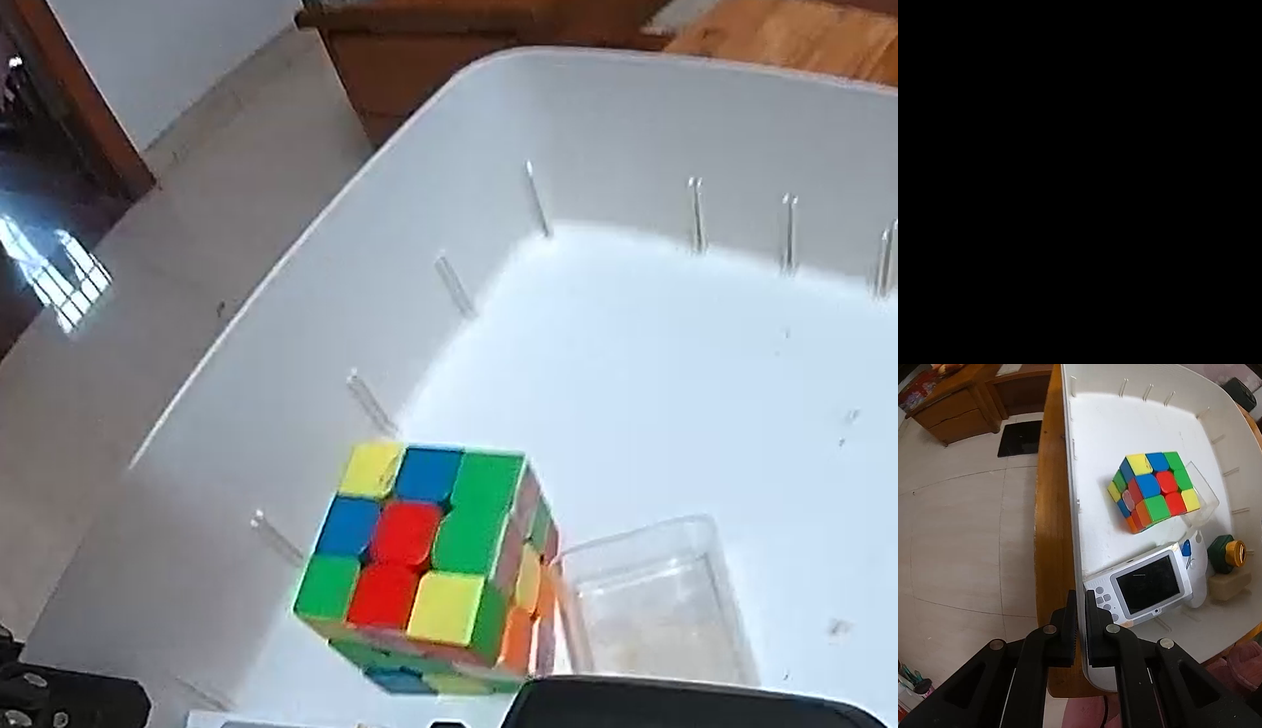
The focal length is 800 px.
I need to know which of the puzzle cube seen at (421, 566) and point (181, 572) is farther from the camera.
Point (181, 572).
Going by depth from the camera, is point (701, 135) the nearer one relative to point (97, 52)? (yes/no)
Yes.
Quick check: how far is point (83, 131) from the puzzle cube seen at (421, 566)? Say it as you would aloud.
Two hundred twenty-six centimetres.
